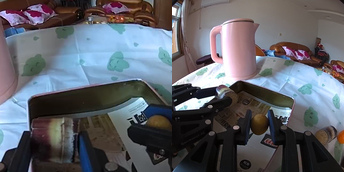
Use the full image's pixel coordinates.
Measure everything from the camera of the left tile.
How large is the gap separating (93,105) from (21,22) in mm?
2293

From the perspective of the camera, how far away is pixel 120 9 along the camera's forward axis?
3.121 metres

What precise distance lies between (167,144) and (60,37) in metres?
0.315

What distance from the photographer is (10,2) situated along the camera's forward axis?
2367mm

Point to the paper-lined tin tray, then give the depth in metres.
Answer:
(86, 96), 0.202 metres

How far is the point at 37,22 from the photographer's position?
2.340 m

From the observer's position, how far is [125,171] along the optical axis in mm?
74

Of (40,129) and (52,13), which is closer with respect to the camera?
(40,129)

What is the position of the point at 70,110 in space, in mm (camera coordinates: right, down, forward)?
(-20, 31, 207)

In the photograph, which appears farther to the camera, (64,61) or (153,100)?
(64,61)

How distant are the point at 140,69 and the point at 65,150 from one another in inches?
10.56

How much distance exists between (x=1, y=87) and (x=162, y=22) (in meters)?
4.454

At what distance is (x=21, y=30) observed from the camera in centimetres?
139.9

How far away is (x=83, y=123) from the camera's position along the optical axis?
201 millimetres

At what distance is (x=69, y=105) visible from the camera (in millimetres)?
202

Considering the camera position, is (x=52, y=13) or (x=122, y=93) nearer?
(x=122, y=93)

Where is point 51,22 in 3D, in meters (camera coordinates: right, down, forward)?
(-0.532, -1.039, 2.482)

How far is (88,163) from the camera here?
8.2 cm
